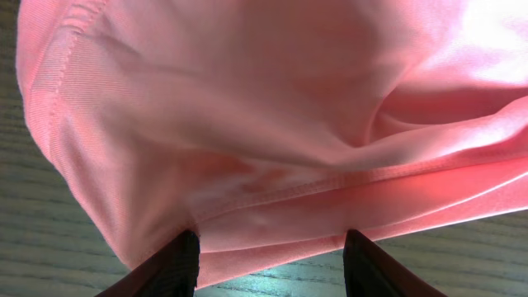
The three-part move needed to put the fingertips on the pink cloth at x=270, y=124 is 2 mm right, 40 mm up and 15 mm forward.
